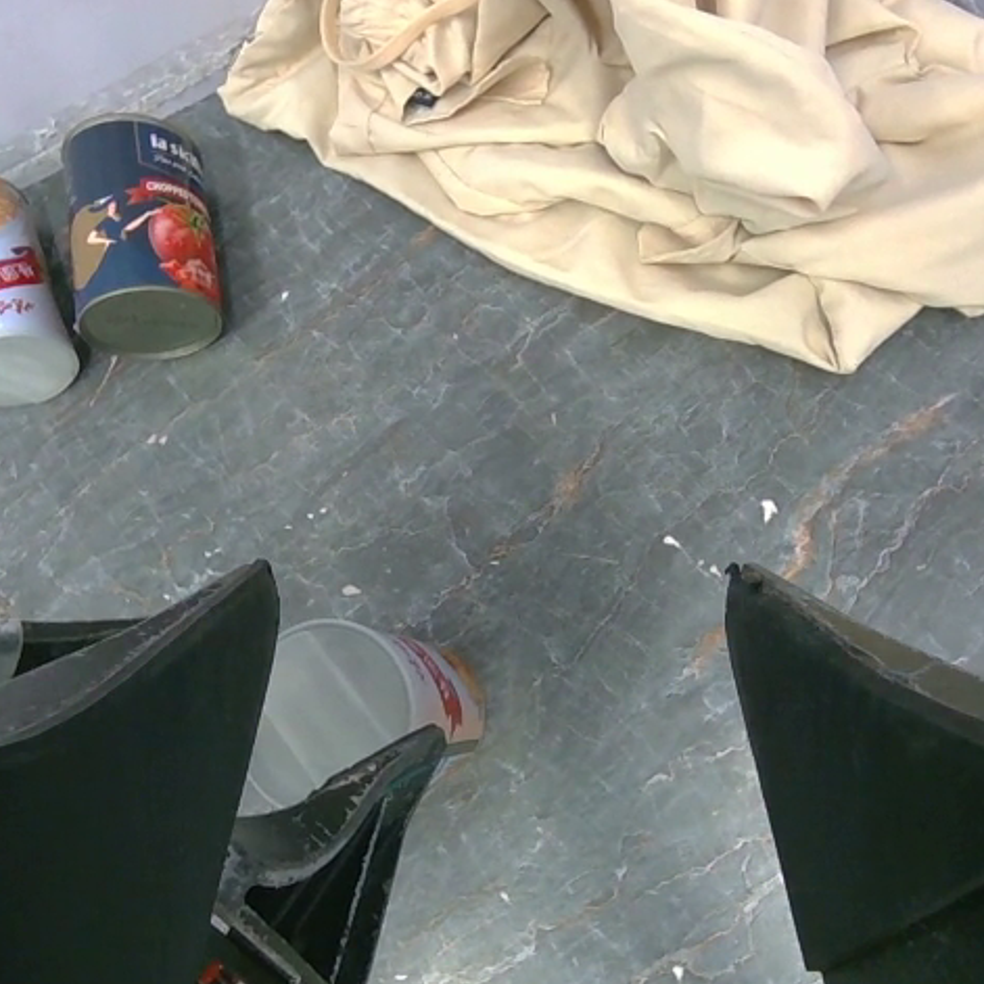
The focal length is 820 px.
If we cropped this photo down to only its right half, would the part of the cloth at (x=784, y=174) still be in it? -> Yes.
Which side, left or right, should the arm veer to deliberately nudge the dark can at (x=143, y=245)? -> Left.
